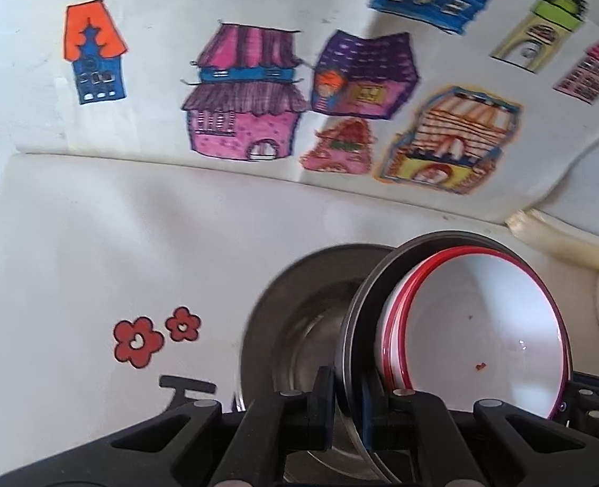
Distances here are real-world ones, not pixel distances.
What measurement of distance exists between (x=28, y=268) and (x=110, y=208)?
7.3cm

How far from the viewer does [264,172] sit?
0.963 feet

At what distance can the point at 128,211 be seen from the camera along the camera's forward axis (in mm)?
259

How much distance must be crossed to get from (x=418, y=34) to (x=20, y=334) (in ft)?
0.969

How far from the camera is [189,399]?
0.691ft

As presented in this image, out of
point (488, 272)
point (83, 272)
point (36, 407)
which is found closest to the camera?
point (488, 272)

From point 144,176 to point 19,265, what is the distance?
0.368 ft

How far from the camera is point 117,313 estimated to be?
0.225m

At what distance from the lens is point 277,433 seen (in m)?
0.080

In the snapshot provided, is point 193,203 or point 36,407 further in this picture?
point 193,203

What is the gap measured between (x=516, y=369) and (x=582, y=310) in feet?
0.703

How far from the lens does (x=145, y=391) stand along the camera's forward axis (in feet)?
0.679

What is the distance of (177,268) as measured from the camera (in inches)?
9.74

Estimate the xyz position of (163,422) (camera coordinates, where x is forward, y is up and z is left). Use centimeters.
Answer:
(8.0, -4.0, 3.2)

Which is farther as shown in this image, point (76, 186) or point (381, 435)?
point (76, 186)

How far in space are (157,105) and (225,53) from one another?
6.2cm

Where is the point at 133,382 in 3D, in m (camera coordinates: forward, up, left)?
(0.208, -0.078, 0.100)

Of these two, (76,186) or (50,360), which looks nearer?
(50,360)

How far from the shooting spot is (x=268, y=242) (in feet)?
0.884

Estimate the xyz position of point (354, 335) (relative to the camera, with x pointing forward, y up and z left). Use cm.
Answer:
(14.0, -3.3, -2.0)

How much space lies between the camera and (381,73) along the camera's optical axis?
0.698 ft

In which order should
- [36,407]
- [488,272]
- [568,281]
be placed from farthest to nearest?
[568,281], [36,407], [488,272]

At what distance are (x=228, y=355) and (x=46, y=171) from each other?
202 mm
